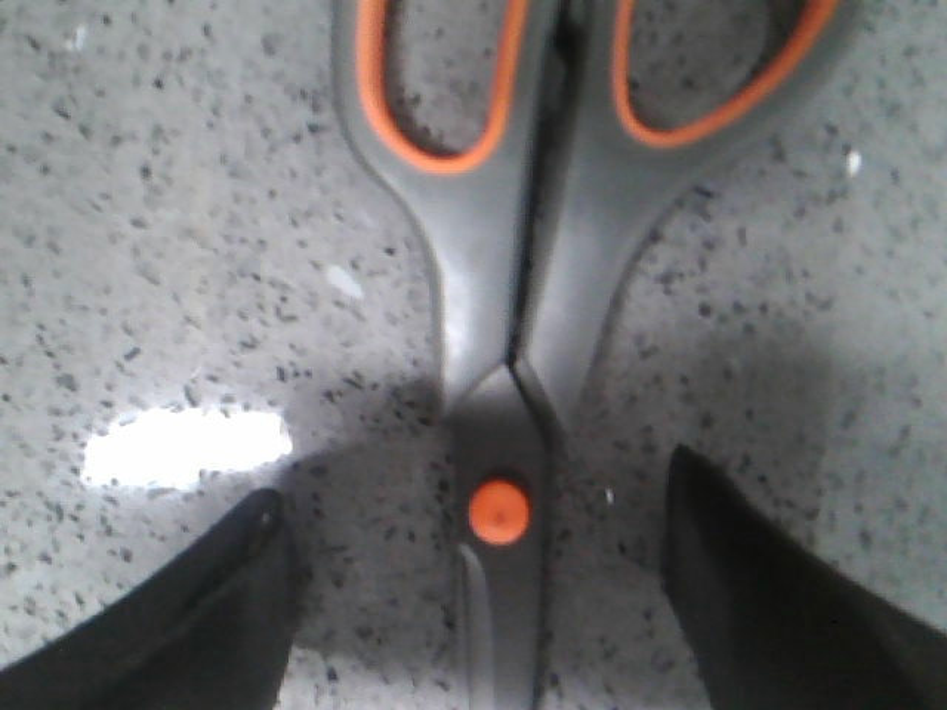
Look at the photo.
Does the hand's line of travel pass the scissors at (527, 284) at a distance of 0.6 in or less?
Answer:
No
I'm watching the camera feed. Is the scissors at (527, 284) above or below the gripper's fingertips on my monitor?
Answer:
Above
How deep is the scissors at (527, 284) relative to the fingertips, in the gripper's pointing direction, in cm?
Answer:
1.7 cm
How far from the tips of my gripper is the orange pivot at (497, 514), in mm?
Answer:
5 mm
